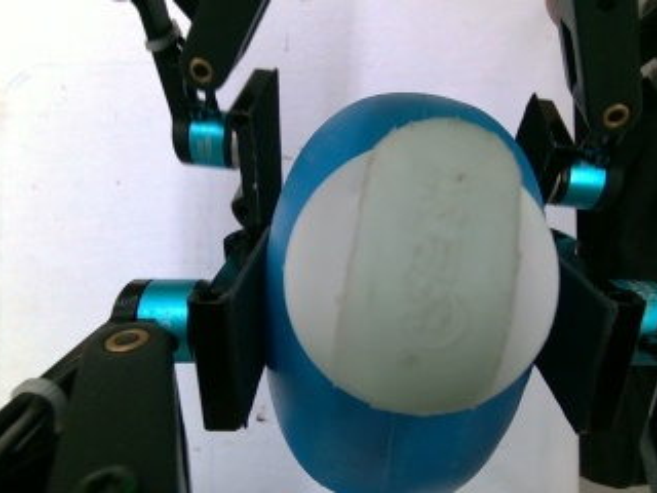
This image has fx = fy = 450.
Is it the surface at (7,381) or the surface at (460,128) that's closer to the camera?
surface at (460,128)
What distance is the surface at (142,268) from the camera at? Give it in cm.
37.7
The surface at (272,350) and the surface at (74,157): distance? Give it in cm.
36.8
Please tell me the depth of the surface at (235,358) as seen from the camera. Give it in cm.
7.9
Estimate how far from the lens the surface at (74,157) is. Give it in cm.
38.4
For this image, is the surface at (272,350) less than 5 cm away from the camera? Reply YES or NO.
NO
Looking at this photo, what's the depth of the surface at (411,159)? Give it in cm.
6.1
